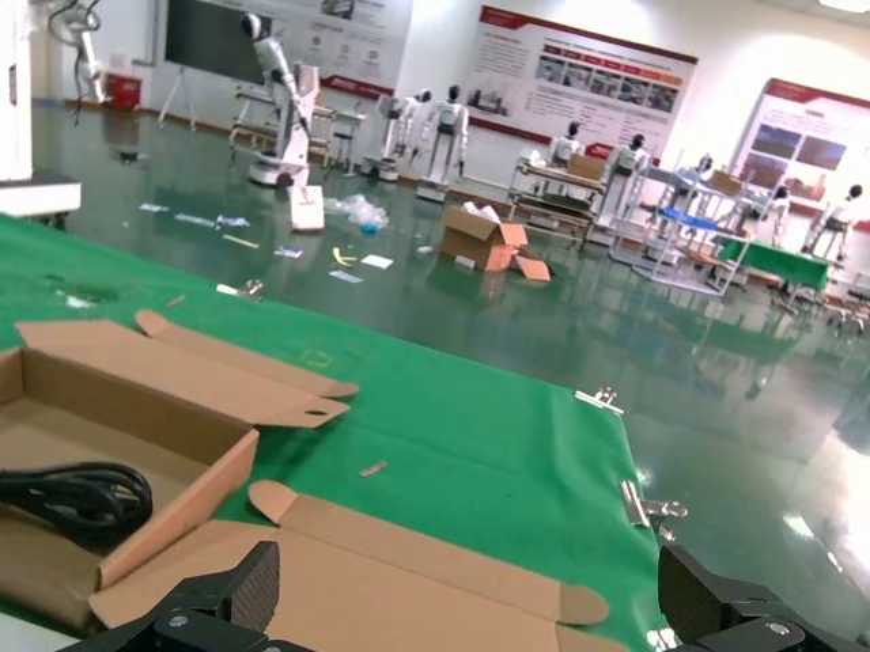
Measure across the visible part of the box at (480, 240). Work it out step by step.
Actual size ≈ 59.0 cm
Opposite edges: (445, 230), (514, 251)
Apparent size = sqrt((514 - 445)^2 + (251 - 230)^2) = 72 px
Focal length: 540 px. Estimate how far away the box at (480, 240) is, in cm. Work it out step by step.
Distance from the camera = focal length * actual size / apparent size = 540 * 59.0 / 72 = 442.5 cm
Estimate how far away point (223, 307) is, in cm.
79.0
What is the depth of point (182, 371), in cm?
55.6
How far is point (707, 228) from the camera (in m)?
5.126
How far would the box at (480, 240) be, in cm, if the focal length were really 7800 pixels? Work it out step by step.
Distance from the camera = focal length * actual size / apparent size = 7800 * 59.0 / 72 = 6391.7 cm
